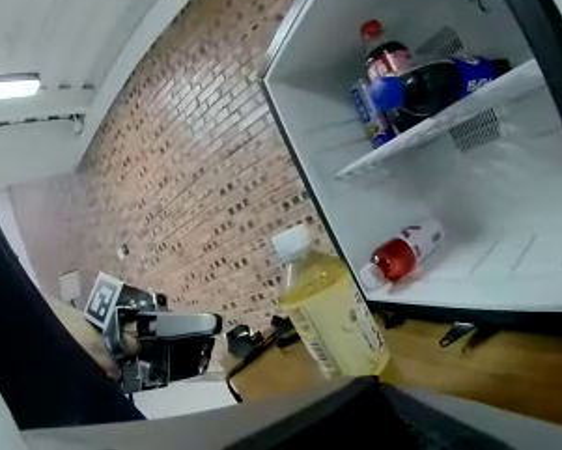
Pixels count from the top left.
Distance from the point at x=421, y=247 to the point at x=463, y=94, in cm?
Approx. 27 centimeters.

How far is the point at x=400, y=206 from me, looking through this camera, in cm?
Approx. 51 centimeters.

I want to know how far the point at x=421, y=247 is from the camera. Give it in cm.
Approx. 43 centimeters.

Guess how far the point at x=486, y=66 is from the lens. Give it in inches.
Approx. 10 inches.

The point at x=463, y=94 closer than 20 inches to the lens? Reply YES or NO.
YES.

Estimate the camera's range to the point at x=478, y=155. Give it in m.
Approx. 0.38 meters.

